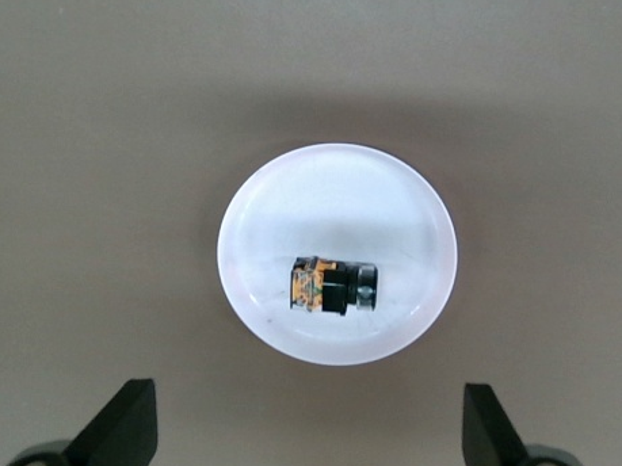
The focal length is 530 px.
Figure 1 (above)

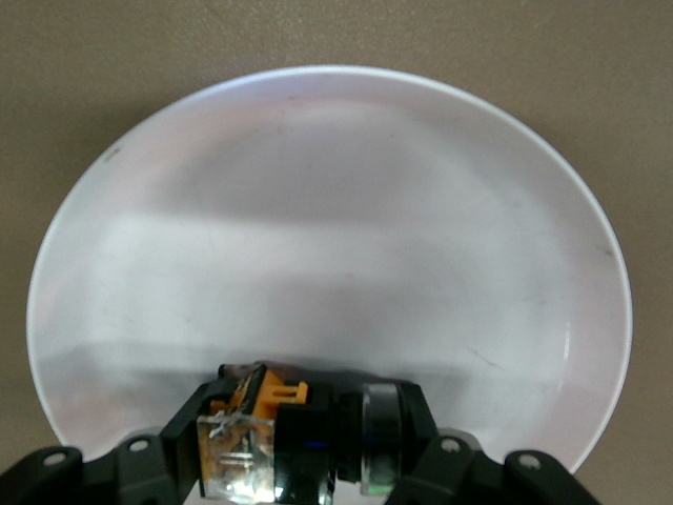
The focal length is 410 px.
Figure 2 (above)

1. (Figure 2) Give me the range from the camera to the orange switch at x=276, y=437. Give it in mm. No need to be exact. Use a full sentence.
From the look of it, the orange switch at x=276, y=437 is 122 millimeters from the camera.
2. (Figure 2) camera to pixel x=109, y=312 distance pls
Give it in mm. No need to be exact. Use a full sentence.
The picture puts pixel x=109, y=312 at a depth of 134 millimeters.
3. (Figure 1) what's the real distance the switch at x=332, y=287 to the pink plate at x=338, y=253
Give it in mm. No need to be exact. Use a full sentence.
Measured in 3D, the distance from the switch at x=332, y=287 to the pink plate at x=338, y=253 is 33 millimeters.
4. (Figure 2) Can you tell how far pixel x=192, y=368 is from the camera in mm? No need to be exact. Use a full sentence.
Seen from the camera, pixel x=192, y=368 lies at a depth of 145 millimeters.
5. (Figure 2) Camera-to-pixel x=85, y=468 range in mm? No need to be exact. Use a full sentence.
The distance between the camera and pixel x=85, y=468 comes out to 109 millimeters.
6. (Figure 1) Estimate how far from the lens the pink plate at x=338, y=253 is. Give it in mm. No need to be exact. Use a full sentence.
The distance between the lens and the pink plate at x=338, y=253 is 421 millimeters.
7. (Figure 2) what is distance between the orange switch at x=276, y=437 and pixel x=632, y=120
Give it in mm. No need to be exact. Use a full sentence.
The real-world distance between the orange switch at x=276, y=437 and pixel x=632, y=120 is approximately 143 millimeters.
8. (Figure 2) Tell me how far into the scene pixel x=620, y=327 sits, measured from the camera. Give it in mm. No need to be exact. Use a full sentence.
Along the camera's viewing axis, pixel x=620, y=327 is 120 millimeters out.
